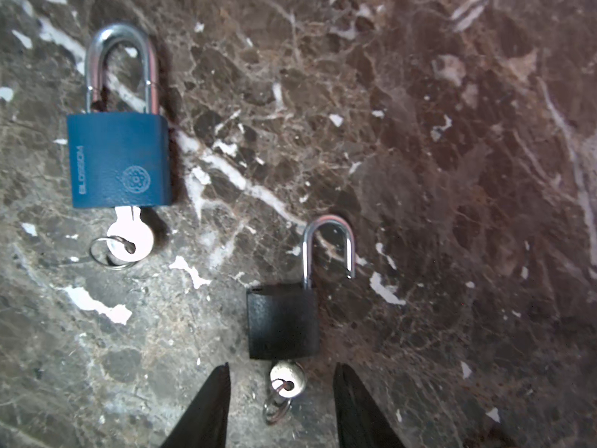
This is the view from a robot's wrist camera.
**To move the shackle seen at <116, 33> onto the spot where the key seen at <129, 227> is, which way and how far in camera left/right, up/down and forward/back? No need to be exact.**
Right 0 inches; down 3 inches; forward 0 inches

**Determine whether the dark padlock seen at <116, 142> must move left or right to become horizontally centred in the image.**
Right

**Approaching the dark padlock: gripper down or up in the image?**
Up

